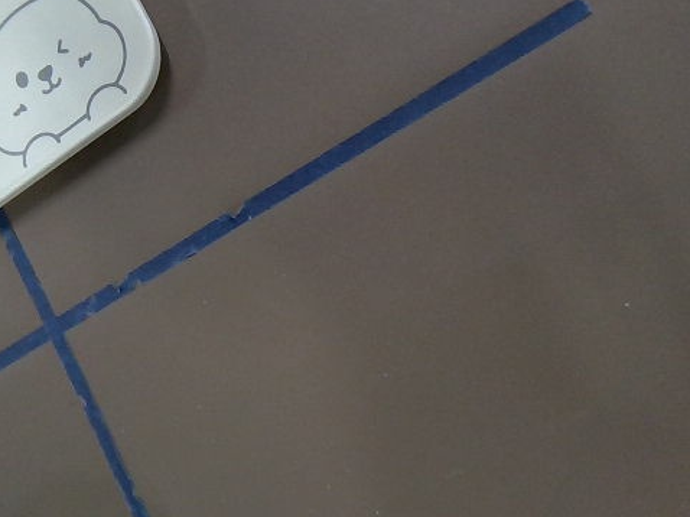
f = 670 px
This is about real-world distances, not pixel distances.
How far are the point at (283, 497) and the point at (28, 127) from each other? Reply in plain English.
Roughly 24.9 cm in a straight line.

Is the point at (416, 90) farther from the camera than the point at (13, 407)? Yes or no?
No

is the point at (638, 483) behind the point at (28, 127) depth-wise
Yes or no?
No

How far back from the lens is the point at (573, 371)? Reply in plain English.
I'd say 30.6 cm.

